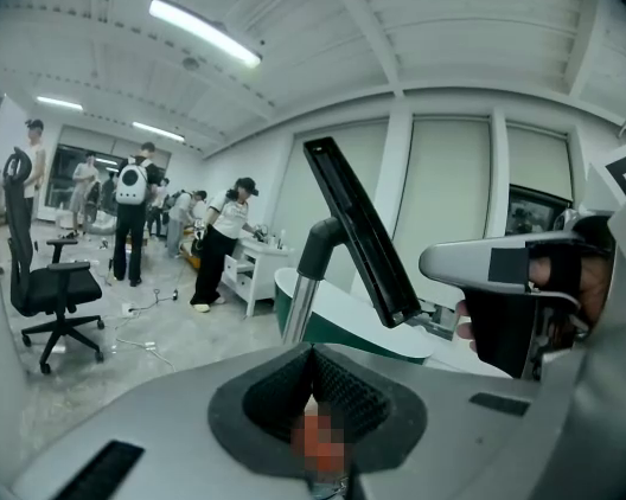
Quick one: depth of point (157, 283) (m)?
about 1.76 metres
Quick one: depth of point (302, 115) (m)?
about 2.37 metres
Quick one: depth of point (273, 234) (m)?
about 2.63 metres
Quick one: depth of point (395, 142) (m)?
about 1.54 metres
Quick one: depth of point (231, 135) (m)?
about 3.41 metres
Quick one: depth of point (279, 265) (m)?
about 2.02 metres
